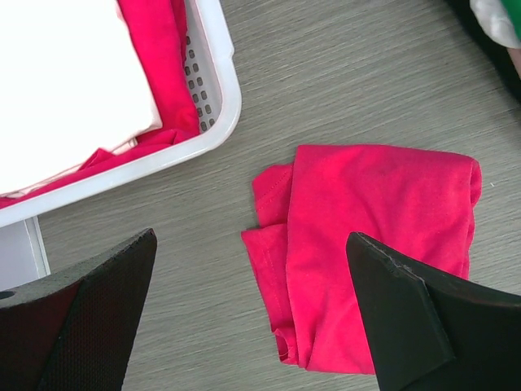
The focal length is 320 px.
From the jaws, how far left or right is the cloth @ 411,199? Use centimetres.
right by 12.4
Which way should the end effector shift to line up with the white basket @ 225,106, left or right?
left
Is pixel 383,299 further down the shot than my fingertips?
yes
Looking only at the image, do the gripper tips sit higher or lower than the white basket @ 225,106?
lower
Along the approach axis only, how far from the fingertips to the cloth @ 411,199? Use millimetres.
79
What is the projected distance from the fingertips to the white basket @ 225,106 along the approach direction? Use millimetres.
111
